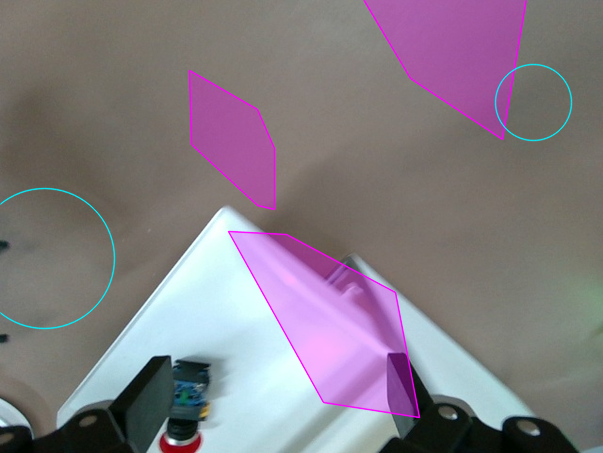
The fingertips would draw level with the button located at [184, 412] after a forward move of 0.15 m.
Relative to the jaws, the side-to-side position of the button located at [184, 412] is 0.10 m to the left.
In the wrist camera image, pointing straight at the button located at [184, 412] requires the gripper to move down.
